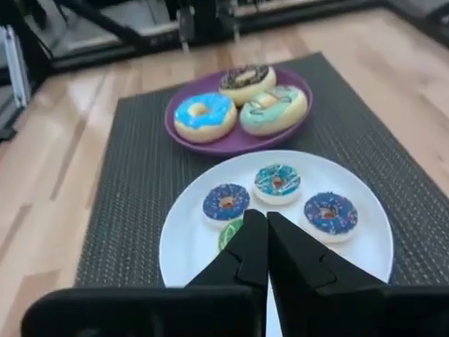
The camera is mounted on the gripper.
Which is the more distant of the purple plate near (238, 146) and the purple-blue donut near (226, 202)?

the purple plate

What depth would a depth sensor at the camera report for the white plate near (189, 237)?

~28.8cm

Can you estimate how wide the purple-blue donut near (226, 202) actually is?

~4.6cm

Would you mind estimating how wide the small cream donut near (205, 116) is?

~7.9cm

What's the z-distance of the small cream donut near (205, 116) from the camera?

~38.0cm

